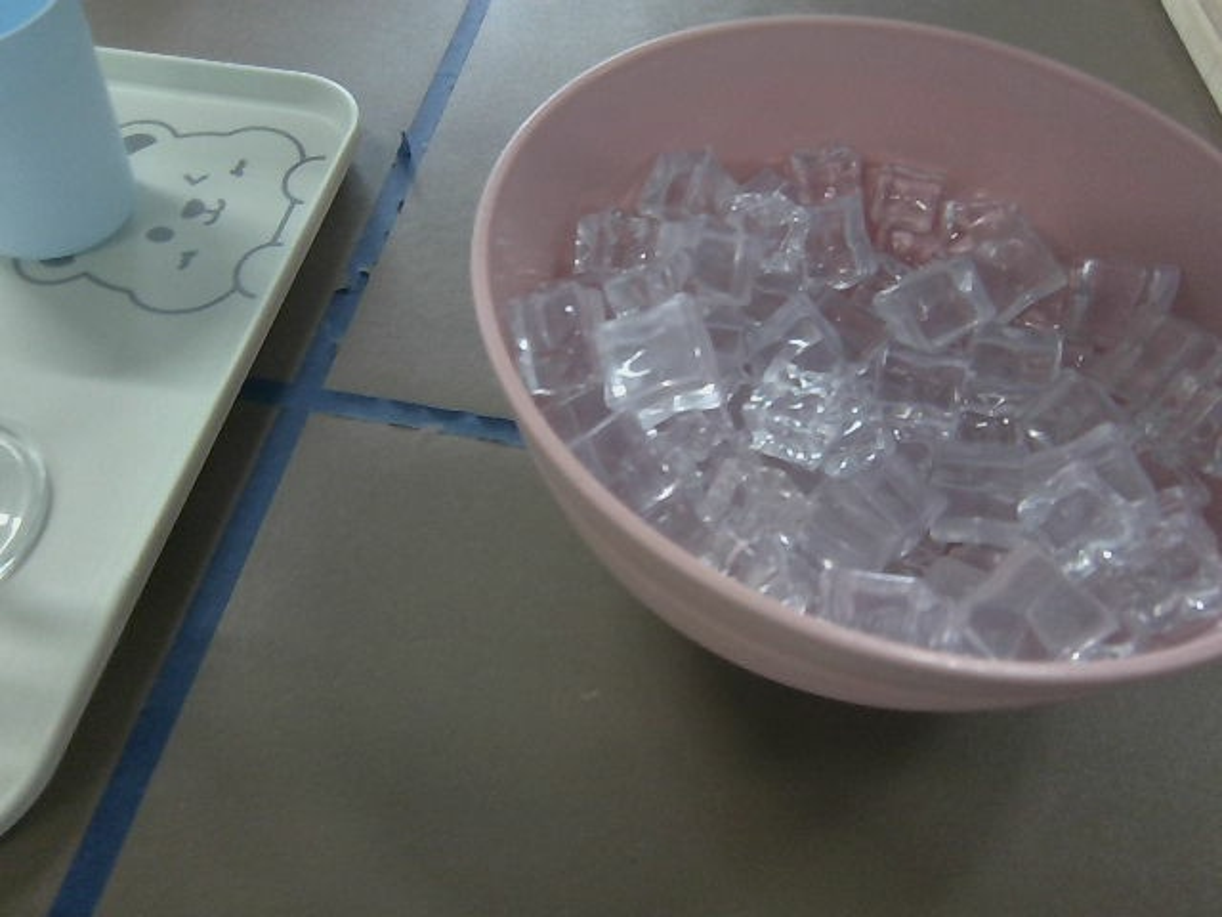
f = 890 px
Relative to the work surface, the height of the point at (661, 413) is 0.068 m.
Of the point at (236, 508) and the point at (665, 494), the point at (236, 508) is lower.
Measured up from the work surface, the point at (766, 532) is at 0.061 m.
